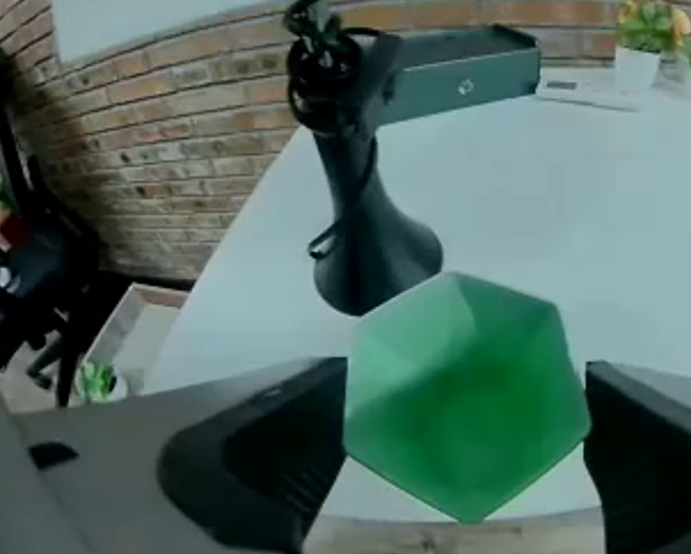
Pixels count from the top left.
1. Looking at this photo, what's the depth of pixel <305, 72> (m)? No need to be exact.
0.16
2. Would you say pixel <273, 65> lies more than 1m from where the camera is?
No.
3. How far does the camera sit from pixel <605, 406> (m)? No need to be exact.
0.07
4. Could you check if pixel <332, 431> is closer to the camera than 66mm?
No.
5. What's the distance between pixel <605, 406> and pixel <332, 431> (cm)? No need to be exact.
7
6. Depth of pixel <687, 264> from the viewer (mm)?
180
